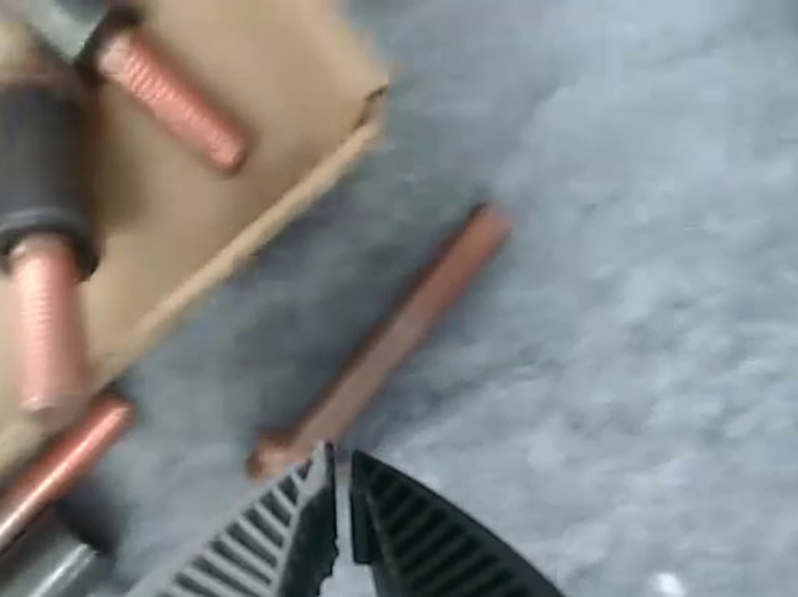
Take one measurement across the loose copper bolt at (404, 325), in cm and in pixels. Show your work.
Real span ≈ 7.3 cm
Endpoints: (261, 478), (505, 219)
Span in pixels = √((505 - 261)² + (478 - 219)²) = 356 px
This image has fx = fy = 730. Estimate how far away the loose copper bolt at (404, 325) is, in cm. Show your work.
Distance = focal length × real span / span in pixels = 730 × 7.3 / 356 = 15.0 cm
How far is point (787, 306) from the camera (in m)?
0.158
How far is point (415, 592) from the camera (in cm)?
9.3
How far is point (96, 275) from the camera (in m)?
0.146
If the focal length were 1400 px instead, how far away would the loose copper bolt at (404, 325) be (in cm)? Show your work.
Distance = focal length × real span / span in pixels = 1400 × 7.3 / 356 = 28.7 cm
